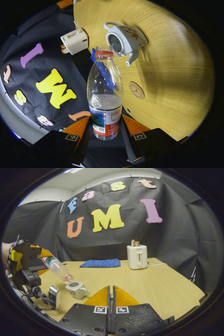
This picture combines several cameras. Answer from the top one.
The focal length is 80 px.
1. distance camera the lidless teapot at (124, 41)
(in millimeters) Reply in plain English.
Looks like 95 mm.
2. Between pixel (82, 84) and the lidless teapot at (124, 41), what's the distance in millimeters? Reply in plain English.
I get 606 mm.
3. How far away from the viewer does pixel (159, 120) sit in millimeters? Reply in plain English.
Estimated at 247 mm.
